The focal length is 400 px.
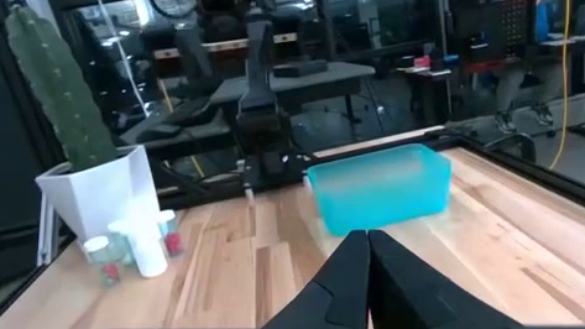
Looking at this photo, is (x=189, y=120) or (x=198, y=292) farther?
(x=189, y=120)

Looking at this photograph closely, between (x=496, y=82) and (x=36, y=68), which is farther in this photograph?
(x=496, y=82)

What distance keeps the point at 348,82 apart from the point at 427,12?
2.814 meters

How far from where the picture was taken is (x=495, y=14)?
2167mm

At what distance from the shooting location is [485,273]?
37.0cm

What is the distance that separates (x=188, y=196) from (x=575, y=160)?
9.075 feet

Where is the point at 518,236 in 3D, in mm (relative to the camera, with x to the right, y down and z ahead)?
(251, 80, 415)

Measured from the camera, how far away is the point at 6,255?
0.730m

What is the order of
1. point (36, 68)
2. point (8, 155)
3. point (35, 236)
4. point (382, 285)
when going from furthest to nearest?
point (8, 155), point (35, 236), point (36, 68), point (382, 285)

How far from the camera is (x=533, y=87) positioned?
2949 mm

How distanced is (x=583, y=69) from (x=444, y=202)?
3.945 m

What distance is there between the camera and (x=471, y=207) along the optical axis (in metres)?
0.503

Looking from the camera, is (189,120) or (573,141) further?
(573,141)

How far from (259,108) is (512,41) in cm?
213.9

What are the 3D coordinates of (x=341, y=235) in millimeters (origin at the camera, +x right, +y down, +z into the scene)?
(65, 92, 510)

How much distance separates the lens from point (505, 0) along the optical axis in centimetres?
215.0

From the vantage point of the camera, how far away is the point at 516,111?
3.365 m

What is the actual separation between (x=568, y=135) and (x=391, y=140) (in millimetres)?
2952

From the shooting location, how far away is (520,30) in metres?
2.226

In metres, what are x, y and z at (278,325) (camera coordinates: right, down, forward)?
(-0.002, 0.023, 0.057)

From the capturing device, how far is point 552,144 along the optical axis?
2.901 meters

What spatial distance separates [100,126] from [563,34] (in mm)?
2713

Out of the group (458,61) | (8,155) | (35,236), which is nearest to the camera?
(35,236)
